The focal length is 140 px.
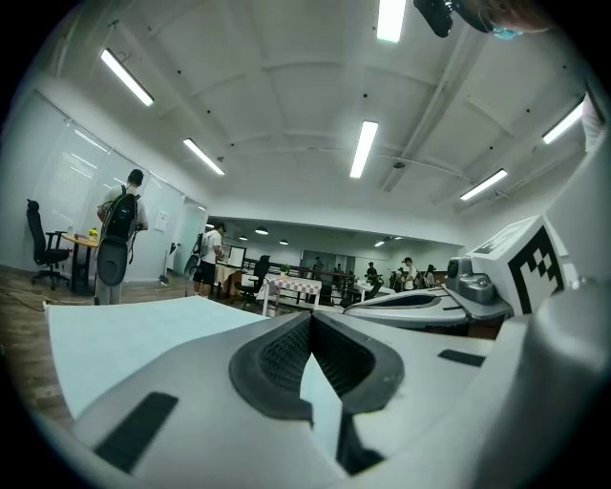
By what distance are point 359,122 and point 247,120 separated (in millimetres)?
2112

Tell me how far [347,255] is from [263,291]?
3.207 m

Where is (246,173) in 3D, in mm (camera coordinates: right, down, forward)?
(-1850, -2113, 3966)

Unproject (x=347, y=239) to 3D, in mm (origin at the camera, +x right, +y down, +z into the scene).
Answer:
(1339, -110, 4781)

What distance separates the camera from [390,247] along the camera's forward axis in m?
4.708

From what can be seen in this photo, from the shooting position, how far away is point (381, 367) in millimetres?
42

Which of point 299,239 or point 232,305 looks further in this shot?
point 299,239

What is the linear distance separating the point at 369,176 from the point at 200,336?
13.344 feet

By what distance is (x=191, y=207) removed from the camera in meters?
3.539

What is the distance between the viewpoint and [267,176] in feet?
12.614

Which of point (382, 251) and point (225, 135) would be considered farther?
point (382, 251)

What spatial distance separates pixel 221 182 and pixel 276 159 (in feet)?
6.747

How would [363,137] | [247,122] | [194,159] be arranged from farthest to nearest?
[194,159] > [247,122] > [363,137]

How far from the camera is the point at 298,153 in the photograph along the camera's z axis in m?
3.056

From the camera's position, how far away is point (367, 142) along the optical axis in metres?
1.587

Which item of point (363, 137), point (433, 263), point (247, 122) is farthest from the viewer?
point (433, 263)

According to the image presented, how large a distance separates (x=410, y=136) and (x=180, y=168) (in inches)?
196.48

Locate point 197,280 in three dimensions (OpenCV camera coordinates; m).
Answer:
(-2.125, 0.731, 2.339)

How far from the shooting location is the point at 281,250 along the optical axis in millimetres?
4867

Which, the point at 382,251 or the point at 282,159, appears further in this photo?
the point at 382,251

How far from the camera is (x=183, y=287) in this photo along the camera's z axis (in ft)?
8.942

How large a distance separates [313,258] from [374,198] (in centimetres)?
265.4

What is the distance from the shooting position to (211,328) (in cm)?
43.9
